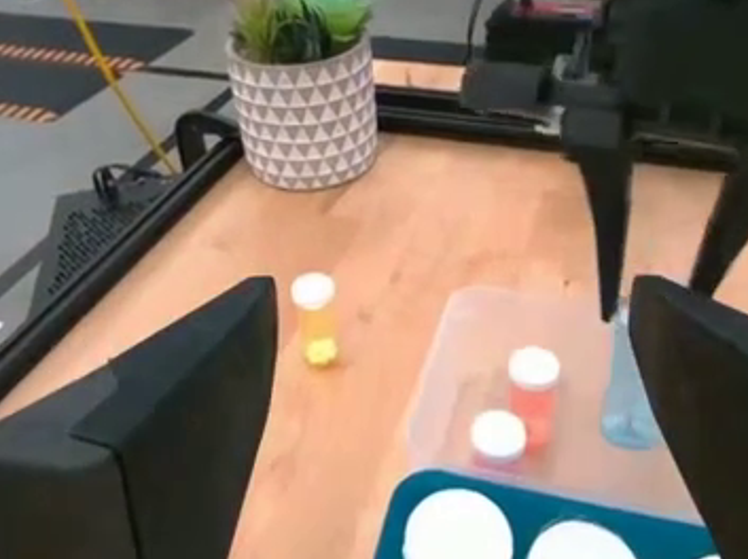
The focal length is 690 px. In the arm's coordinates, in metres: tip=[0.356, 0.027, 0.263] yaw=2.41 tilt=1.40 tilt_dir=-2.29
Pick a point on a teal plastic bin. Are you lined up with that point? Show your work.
Teal plastic bin: at (562, 532)
Going straight down, the gripper lands: below the image
Offset right in the image ≈ 0.053 m
Offset up in the image ≈ 0.089 m
Image right, in the arm's axes = (cos(yaw), sin(yaw)) = (cos(2.41), sin(2.41)) = (-0.744, 0.668)
Image up, in the arm's axes = (-sin(yaw), cos(yaw)) = (-0.668, -0.744)
Move = offset right × image right + offset up × image up = 0.053 × (-0.744, 0.668) + 0.089 × (-0.668, -0.744) = (-0.099, -0.031) m
Goal = tip + move = (0.356, 0.027) + (-0.099, -0.031) = (0.257, -0.004) m
Length of the move = √((-0.099)² + (-0.031)²) = 0.104 m
Lined up (within 0.02 m)? 0.104 ≥ 0.02, so no
